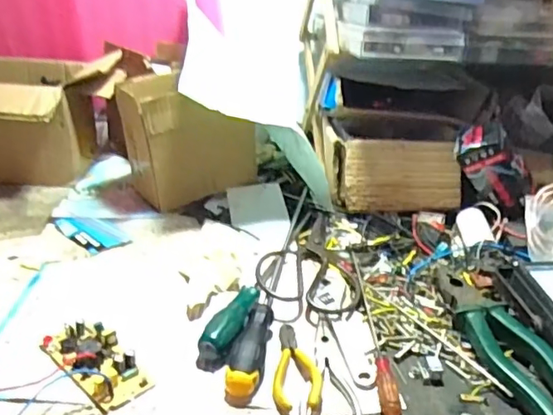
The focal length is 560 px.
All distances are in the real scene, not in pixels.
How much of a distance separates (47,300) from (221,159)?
0.911ft

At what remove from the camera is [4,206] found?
0.71 metres

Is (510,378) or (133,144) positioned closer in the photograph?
(510,378)

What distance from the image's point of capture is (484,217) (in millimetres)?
647

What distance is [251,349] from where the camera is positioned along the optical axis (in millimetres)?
453

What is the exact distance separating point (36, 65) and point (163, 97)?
0.958 ft

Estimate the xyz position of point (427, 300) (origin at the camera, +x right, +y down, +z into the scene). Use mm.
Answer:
(148, 91, 558)

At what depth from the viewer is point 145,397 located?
17.01 inches

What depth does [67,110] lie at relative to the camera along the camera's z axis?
72.2 cm

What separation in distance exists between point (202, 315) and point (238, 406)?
12.0 centimetres

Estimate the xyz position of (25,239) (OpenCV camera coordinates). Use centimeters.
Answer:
(-29.4, 3.7, 65.2)

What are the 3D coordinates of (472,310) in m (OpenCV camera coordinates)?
(0.176, 0.092, 0.511)

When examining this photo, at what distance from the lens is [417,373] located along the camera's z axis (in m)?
0.47

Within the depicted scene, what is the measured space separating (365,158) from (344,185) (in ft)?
0.13

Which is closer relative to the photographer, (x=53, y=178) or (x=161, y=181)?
(x=161, y=181)

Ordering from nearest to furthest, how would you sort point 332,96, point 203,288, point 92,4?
point 203,288, point 332,96, point 92,4

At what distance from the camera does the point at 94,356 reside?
17.63 inches

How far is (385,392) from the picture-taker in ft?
1.42

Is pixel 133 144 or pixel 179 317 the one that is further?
pixel 133 144

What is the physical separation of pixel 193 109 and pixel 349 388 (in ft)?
1.22

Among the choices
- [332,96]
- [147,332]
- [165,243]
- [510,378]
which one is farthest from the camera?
[332,96]

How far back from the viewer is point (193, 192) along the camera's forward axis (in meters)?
0.72

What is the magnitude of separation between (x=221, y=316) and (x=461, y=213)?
32.9 centimetres
